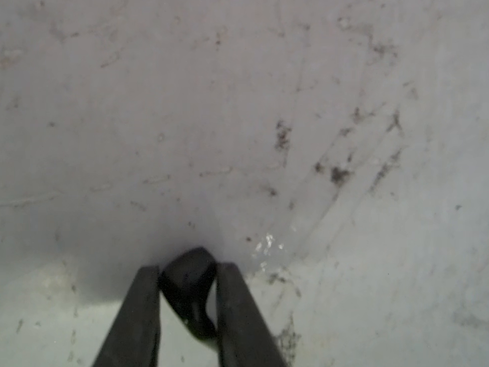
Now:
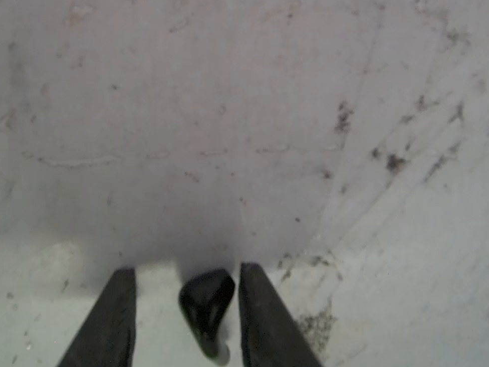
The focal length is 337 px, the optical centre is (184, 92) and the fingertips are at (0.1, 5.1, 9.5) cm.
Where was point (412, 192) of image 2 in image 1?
[360, 202]
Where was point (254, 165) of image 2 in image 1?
[199, 188]
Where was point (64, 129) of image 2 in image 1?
[5, 169]
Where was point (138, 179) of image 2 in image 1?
[83, 212]
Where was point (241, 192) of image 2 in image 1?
[188, 216]
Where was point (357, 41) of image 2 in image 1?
[287, 62]
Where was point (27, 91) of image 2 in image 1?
out of view
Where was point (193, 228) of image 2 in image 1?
[144, 256]
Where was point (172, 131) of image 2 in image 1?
[113, 162]
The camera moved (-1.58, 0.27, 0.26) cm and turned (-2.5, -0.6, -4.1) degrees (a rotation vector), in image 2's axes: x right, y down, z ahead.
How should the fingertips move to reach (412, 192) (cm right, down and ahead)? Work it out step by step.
In image 1: (360, 202)
Lens distortion: small
Without the rotation = (360, 202) rotated by (2.5, 0.6, 4.1) degrees = (354, 199)
Parallax in x = 354 - 412 = -58 px
Pixels from centre = 354 - 184 = 170 px
Depth = (focal length * move right - pixels from centre * move ahead) / parallax = (337 * (-1.58) - 170 * 0.26) / (-58) = (-532.46 - 44.2) / (-58) = -576.66 / (-58) = 9.9 cm
Right of the camera = (x - centre x) * depth / focal length = (412 - 184) * 9.9 / 337 = 6.7 cm
Down from the camera = (y - centre y) * depth / focal length = (192 - 92) * 9.9 / 337 = 2.9 cm
Offset = (right, down, depth) - fingertips = (6.7, 2.9, 9.9) - (0.1, 5.1, 9.5) = (6.6, -2.2, 0.4) cm
Would the fingertips close on that exact spot? no
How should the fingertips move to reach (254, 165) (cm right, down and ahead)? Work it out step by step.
In image 1: (199, 188)
Lens distortion: small
Without the rotation = (199, 188) rotated by (2.5, 0.6, 4.1) degrees = (196, 173)
Parallax in x = 196 - 254 = -58 px
Pixels from centre = 196 - 184 = 12 px
Depth = (focal length * move right - pixels from centre * move ahead) / parallax = (337 * (-1.58) - 12 * 0.26) / (-58) = (-532.46 - 3.12) / (-58) = -535.58 / (-58) = 9.2 cm
Right of the camera = (x - centre x) * depth / focal length = (254 - 184) * 9.2 / 337 = 1.9 cm
Down from the camera = (y - centre y) * depth / focal length = (165 - 92) * 9.2 / 337 = 2.0 cm
Offset = (right, down, depth) - fingertips = (1.9, 2.0, 9.2) - (0.1, 5.1, 9.5) = (1.8, -3.1, -0.3) cm
Would the fingertips close on that exact spot? no
